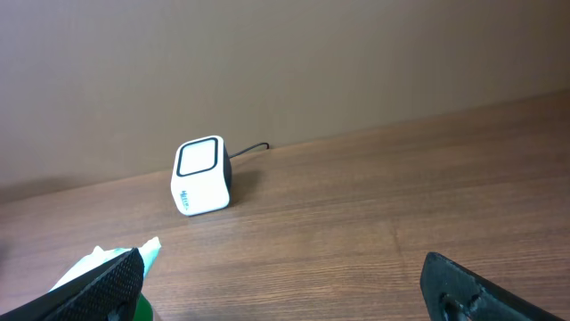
Can you tell how far point column 27, row 149 is from the camera? Give it in cm.

69.3 cm

Estimate, in the real 3D scene, the distance from point column 239, row 273 to point column 27, row 149. Give it in cm.

68.6 cm

Need depth of point column 14, row 31 from the camera. Give it in cm.

56.3 cm

Would you say point column 64, row 49 sits under 100 cm away from the camera? Write 1 for yes and 0 for no.

1

Would you say point column 239, row 273 or point column 373, row 93 is farther from the camera?

Point column 373, row 93

